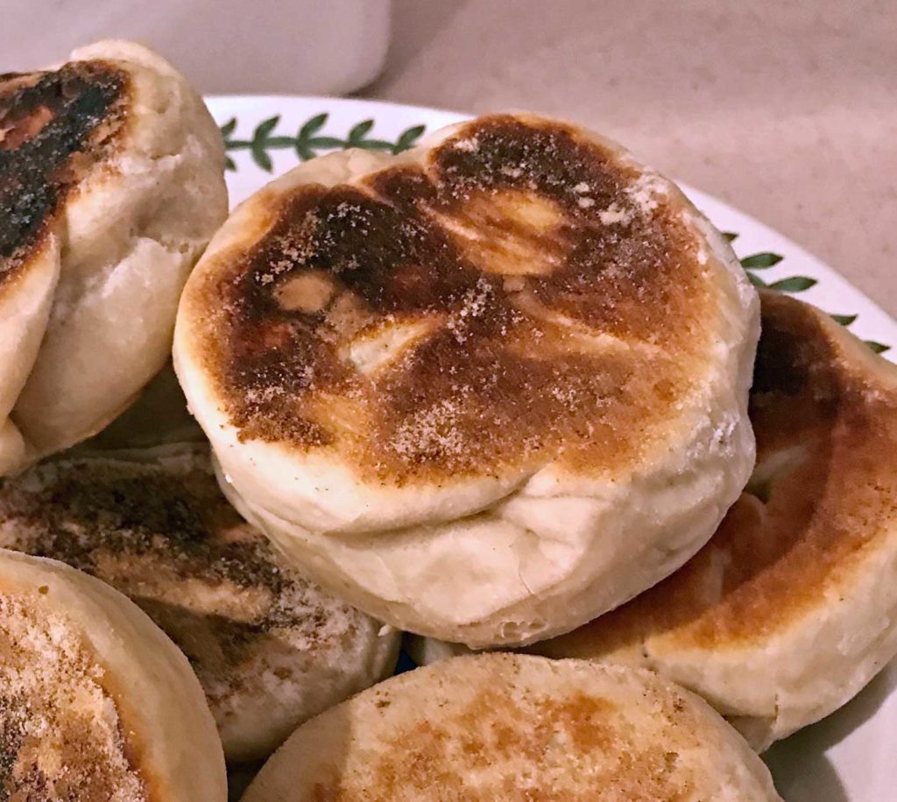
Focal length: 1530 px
[request] What depth would a depth sensor at the camera report for the sourdough english muffin located at (476,376) (inches)?
[reply] 9.2 inches
[request] Depth estimate for the spot at pixel (268,667), please. In inches, please.
[reply] 10.0 inches
[request] I'm checking: the spot at pixel (77,80) further than 5.5 inches from the camera?
[reply] yes
[request] I want to know how far the spot at pixel (559,162) is from the camera. In inches, please.
[reply] 10.4 inches
